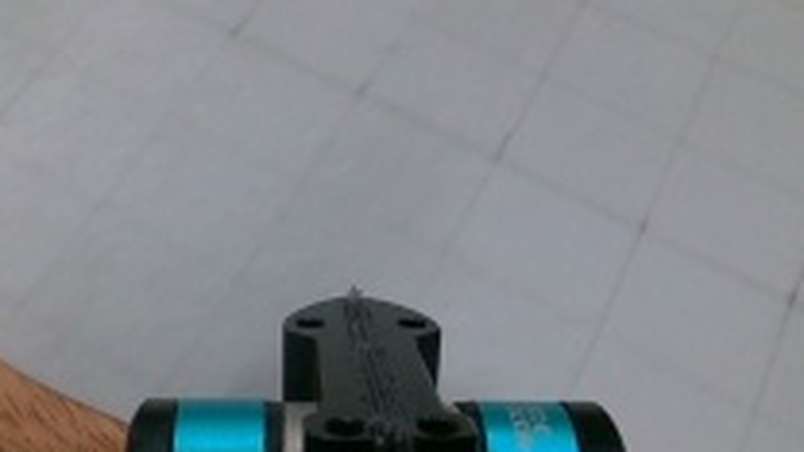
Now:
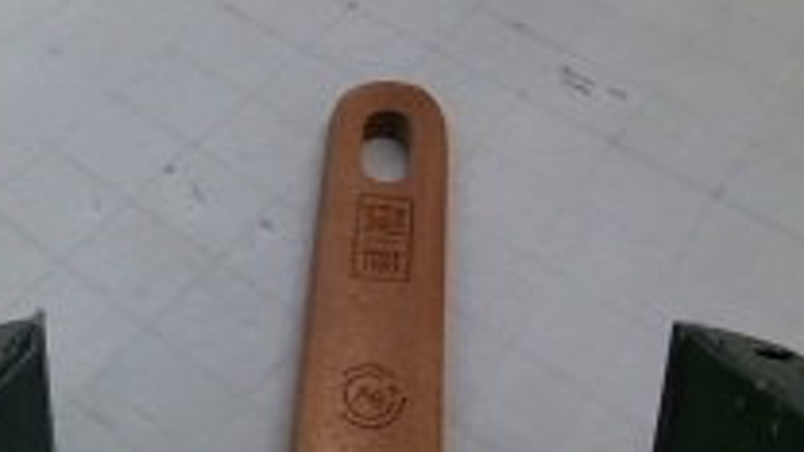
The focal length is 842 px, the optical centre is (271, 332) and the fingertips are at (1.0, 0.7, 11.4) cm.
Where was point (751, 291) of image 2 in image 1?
[393, 221]
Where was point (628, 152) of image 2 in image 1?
[250, 47]
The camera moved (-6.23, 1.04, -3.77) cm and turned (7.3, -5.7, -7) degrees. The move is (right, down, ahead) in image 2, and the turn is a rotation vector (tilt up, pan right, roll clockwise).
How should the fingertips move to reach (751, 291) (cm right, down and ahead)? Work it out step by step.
In image 1: (393, 221)
Lens distortion: small
With the camera's turn undone = (393, 221) rotated by (-7.3, 5.7, 7) degrees = (485, 349)
Shift in x = 485 - 751 = -266 px
Pixels from centre = 485 - 271 = 214 px
Depth = (focal length · move right - pixels from centre · move ahead) / shift = (842 · (-6.23) - 214 · (-3.77)) / (-266) = (-5245.66 - (-806.78)) / (-266) = -4438.88 / (-266) = 16.7 cm
Right of the camera = (x - centre x) · depth / focal length = (751 - 271) · 16.7 / 842 = 9.5 cm
Down from the camera = (y - centre y) · depth / focal length = (291 - 332) · 16.7 / 842 = -0.8 cm
Offset = (right, down, depth) - fingertips = (9.5, -0.8, 16.7) - (1.0, 0.7, 11.4) = (8.5, -1.5, 5.3) cm
Between the fingers? no
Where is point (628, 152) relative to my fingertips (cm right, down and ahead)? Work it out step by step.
In image 1: (250, 47)
Lens distortion: small
With the camera's turn undone = (250, 47) rotated by (-7.3, 5.7, 7) degrees = (361, 166)
Shift in x = 361 - 628 = -267 px
Pixels from centre = 361 - 271 = 90 px
Depth = (focal length · move right - pixels from centre · move ahead) / shift = (842 · (-6.23) - 90 · (-3.77)) / (-267) = (-5245.66 - (-339.3)) / (-267) = -4906.36 / (-267) = 18.4 cm
Right of the camera = (x - centre x) · depth / focal length = (628 - 271) · 18.4 / 842 = 7.8 cm
Down from the camera = (y - centre y) · depth / focal length = (152 - 332) · 18.4 / 842 = -3.9 cm
Offset = (right, down, depth) - fingertips = (7.8, -3.9, 18.4) - (1.0, 0.7, 11.4) = (6.8, -4.6, 7.0) cm
Between the fingers? no
